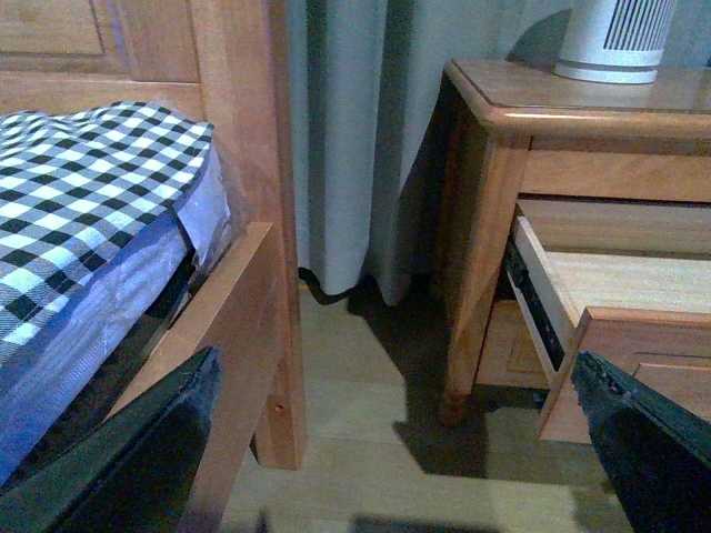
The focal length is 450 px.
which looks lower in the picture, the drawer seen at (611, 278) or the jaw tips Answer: The jaw tips are lower in the picture.
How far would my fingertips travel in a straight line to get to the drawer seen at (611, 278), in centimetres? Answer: My estimate: 41.1 cm.
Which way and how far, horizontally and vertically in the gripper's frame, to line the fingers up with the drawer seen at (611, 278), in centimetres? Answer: It's 24.4 cm right and 15.2 cm down.
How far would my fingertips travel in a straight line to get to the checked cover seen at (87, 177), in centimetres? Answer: My estimate: 25.1 cm.
